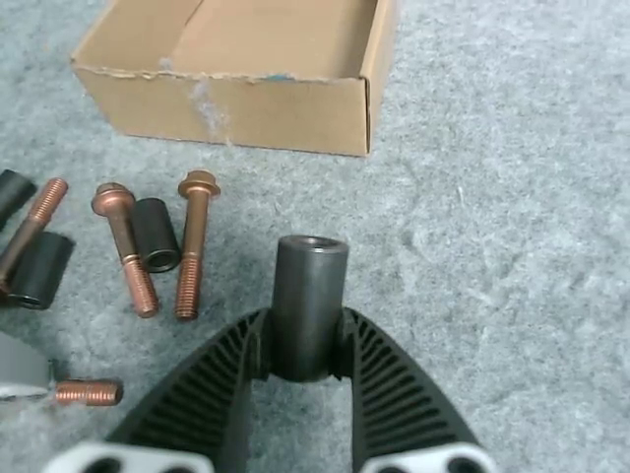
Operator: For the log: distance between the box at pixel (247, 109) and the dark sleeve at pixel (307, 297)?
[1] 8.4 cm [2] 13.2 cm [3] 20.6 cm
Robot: [2] 13.2 cm
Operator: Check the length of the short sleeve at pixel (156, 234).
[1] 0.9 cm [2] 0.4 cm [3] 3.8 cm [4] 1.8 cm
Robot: [3] 3.8 cm
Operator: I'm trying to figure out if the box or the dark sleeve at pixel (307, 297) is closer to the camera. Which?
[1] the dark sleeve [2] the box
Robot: [1] the dark sleeve
